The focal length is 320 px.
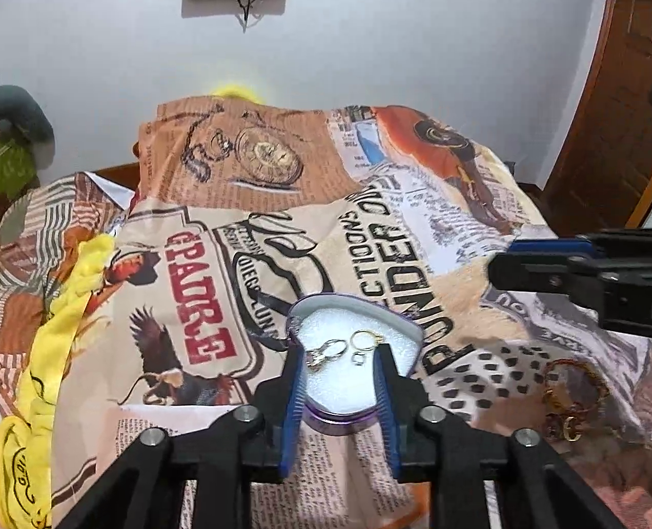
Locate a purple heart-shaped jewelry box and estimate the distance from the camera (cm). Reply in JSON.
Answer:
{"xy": [394, 326], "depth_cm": 22.8}

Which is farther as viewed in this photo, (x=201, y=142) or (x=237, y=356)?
(x=201, y=142)

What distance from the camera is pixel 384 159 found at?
649 millimetres

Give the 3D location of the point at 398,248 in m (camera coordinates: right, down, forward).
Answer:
(0.075, -0.017, 0.322)

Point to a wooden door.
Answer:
(637,99)

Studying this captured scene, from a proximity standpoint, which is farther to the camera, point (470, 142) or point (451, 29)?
point (451, 29)

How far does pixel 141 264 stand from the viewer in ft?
0.829

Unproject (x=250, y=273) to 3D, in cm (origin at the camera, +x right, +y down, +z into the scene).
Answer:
(-6.6, 0.7, 27.2)

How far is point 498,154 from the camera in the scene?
169.3 cm

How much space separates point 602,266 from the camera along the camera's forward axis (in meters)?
0.081

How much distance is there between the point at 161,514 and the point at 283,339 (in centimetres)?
20.1

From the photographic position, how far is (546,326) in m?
0.241

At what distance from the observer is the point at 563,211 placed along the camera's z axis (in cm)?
166.8

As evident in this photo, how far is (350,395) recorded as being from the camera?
0.191 meters

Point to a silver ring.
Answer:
[327, 350]

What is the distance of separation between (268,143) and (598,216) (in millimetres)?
1938

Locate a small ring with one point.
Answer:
(360, 357)

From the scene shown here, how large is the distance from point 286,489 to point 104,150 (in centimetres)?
154.3

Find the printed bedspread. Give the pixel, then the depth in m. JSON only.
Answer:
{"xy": [289, 211], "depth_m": 0.420}

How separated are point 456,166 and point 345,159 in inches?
9.49

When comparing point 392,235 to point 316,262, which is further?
point 392,235

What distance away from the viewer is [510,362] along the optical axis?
0.195 meters
